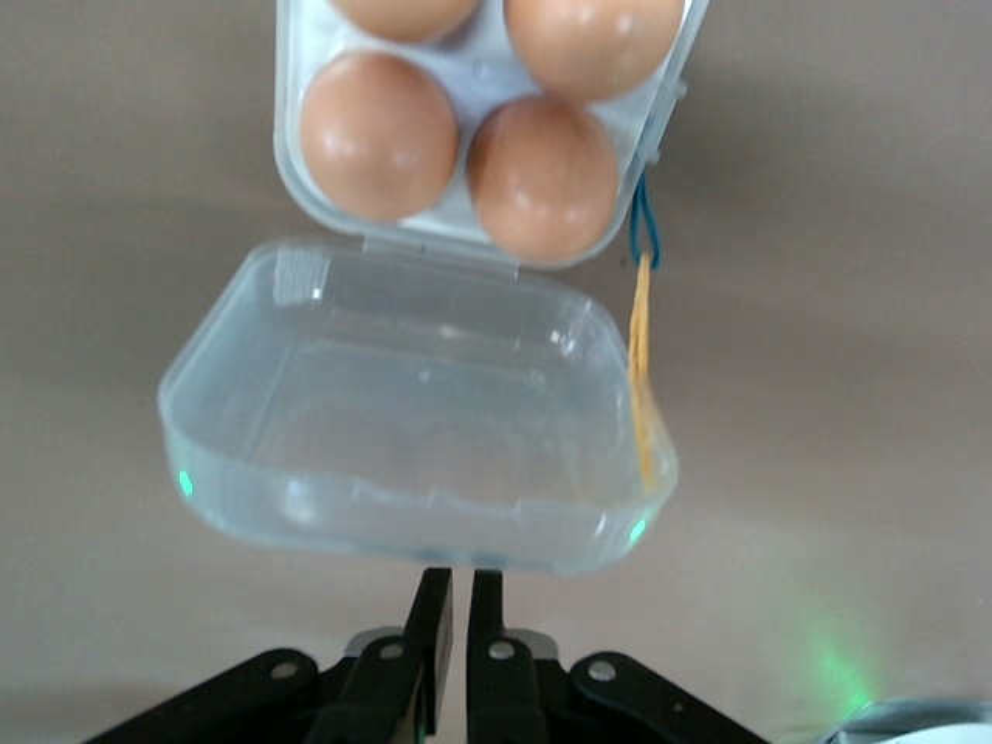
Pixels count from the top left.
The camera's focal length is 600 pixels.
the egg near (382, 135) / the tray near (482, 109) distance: 0.030 m.
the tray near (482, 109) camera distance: 0.160 m.
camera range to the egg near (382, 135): 0.149 m.
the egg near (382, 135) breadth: 0.041 m.
